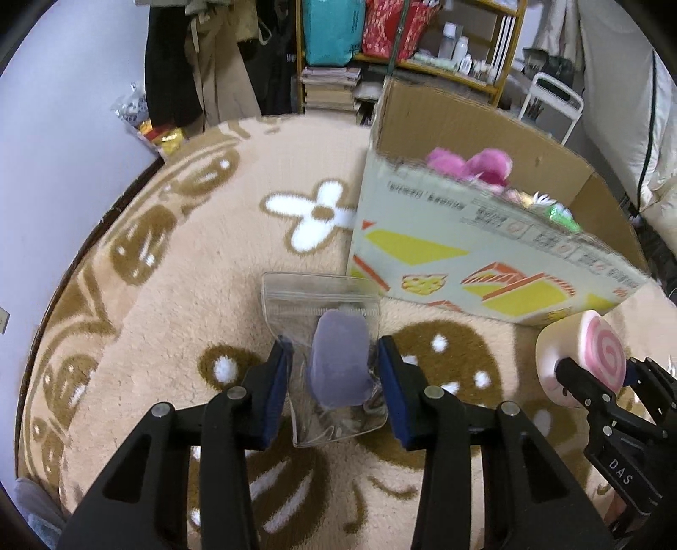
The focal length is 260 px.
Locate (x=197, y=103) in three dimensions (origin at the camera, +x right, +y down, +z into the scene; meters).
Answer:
(-0.474, -0.598, 0.664)

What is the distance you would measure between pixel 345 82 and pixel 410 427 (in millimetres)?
932

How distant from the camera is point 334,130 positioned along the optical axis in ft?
1.05

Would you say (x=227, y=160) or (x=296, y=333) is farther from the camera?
(x=227, y=160)

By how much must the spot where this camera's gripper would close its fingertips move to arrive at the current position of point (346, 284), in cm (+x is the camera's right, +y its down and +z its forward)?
(0.6, -3.0, 0.2)

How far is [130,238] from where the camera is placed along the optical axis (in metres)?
0.21

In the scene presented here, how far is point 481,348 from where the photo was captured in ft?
0.57

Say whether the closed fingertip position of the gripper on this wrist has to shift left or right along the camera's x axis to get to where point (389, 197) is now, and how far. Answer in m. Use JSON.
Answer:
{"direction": "right", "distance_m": 0.025}

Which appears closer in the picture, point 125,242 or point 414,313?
point 414,313

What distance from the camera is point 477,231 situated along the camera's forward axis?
0.11m

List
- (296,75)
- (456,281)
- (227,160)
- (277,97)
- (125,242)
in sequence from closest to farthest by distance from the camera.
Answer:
(456,281) → (125,242) → (227,160) → (296,75) → (277,97)

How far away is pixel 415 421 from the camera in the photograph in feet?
0.22

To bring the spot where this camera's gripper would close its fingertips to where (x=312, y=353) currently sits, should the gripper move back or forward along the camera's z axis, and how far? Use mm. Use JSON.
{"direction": "back", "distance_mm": 18}

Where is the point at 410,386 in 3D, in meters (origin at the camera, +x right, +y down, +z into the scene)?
(0.026, 0.037, 0.081)

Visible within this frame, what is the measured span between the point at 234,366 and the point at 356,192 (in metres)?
0.19

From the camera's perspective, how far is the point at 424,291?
0.17 metres

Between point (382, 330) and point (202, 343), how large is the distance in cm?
12.9

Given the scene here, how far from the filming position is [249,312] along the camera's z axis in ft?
0.58

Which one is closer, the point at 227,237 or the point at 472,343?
the point at 472,343

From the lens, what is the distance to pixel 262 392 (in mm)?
77

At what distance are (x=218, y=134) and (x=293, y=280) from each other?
0.35 metres

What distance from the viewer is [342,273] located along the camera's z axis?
19.7 centimetres

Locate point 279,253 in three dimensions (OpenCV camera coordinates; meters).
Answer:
(-0.045, -0.018, 0.205)

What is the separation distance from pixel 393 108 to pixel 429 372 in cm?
21.5

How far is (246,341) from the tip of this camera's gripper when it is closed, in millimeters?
72

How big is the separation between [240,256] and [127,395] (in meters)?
0.15

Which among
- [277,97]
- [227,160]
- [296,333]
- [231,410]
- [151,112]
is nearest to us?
[231,410]
